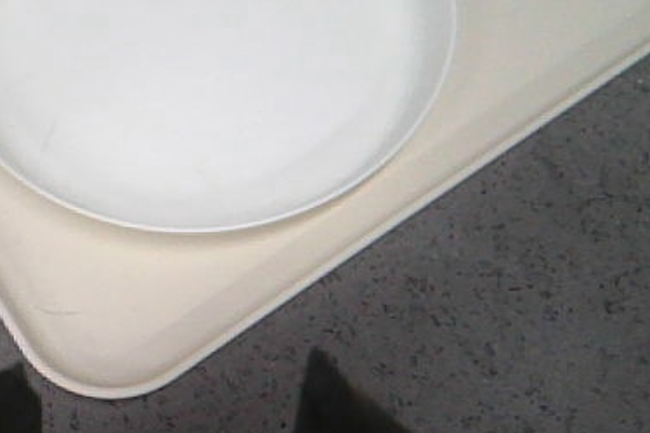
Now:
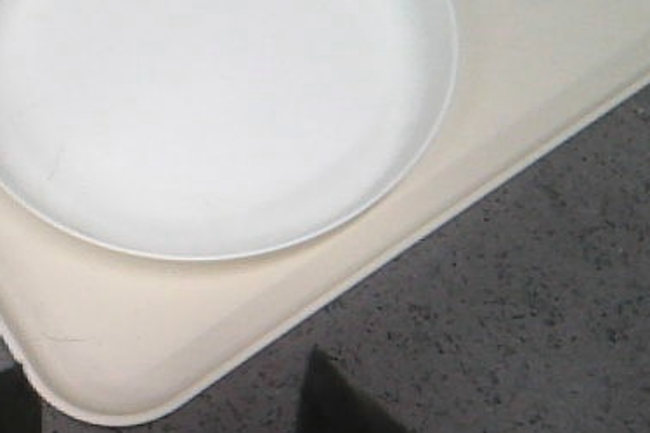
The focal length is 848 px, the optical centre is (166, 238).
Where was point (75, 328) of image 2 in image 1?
[69, 301]
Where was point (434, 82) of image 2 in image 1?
[432, 52]
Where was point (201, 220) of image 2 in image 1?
[197, 193]
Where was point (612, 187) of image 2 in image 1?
[611, 159]
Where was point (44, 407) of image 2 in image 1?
[38, 380]
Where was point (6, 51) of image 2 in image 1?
out of view
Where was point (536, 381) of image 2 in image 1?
[532, 353]
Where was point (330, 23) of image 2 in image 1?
out of view
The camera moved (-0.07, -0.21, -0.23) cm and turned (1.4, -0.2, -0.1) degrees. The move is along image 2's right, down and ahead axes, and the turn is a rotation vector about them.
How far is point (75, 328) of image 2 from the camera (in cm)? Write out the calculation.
Same point in image 1: (69, 301)
Lens distortion: small
Without the rotation = (69, 301) rotated by (-1.4, 0.2, 0.1) degrees = (72, 322)
Parallax in y = 322 − 328 = -6 px, too small to triangulate
Depth by eye ≈ 28.5 cm
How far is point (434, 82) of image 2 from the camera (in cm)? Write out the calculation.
Same point in image 1: (432, 52)
Lens distortion: small
Without the rotation = (432, 52) rotated by (-1.4, 0.2, 0.1) degrees = (434, 74)
Parallax in y = 74 − 82 = -8 px, too small to triangulate
Depth by eye ≈ 30.7 cm
